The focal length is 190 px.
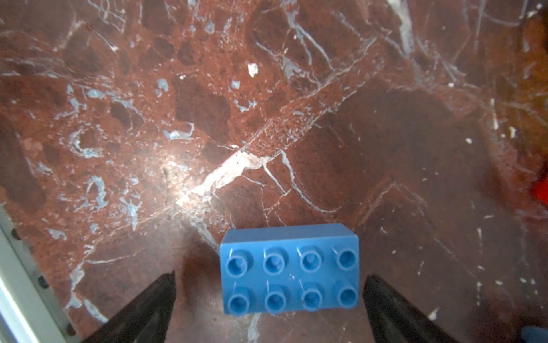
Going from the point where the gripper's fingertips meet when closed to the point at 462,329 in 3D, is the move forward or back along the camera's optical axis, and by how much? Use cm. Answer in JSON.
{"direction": "forward", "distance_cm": 1.8}

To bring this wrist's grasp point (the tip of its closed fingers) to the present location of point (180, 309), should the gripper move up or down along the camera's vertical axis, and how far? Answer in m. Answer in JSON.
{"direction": "down", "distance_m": 0.021}

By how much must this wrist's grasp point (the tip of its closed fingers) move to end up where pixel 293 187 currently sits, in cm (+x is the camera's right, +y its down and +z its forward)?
(1.4, -4.3, 1.0)

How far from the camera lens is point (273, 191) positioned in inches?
4.15

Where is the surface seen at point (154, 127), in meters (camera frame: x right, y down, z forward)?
(-0.059, -0.022, 0.102)

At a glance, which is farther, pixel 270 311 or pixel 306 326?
pixel 306 326

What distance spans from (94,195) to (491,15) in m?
0.23

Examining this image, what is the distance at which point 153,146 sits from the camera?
0.335 feet

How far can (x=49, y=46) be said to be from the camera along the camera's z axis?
98 millimetres

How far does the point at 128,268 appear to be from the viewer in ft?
0.34

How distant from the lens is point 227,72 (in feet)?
0.33

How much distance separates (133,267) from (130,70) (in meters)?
0.10

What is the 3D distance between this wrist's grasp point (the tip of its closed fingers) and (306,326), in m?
0.04

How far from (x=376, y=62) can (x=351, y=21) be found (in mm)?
24

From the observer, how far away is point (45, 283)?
0.373 feet

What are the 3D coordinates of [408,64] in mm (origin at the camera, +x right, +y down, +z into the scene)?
(76, -54, 104)

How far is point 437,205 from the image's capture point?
10.9cm

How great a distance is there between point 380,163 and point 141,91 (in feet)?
0.44

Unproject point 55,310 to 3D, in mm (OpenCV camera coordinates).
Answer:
(-124, 75, 112)

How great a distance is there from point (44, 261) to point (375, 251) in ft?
0.60

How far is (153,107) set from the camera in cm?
10.1

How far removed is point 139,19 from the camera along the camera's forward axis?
0.10m
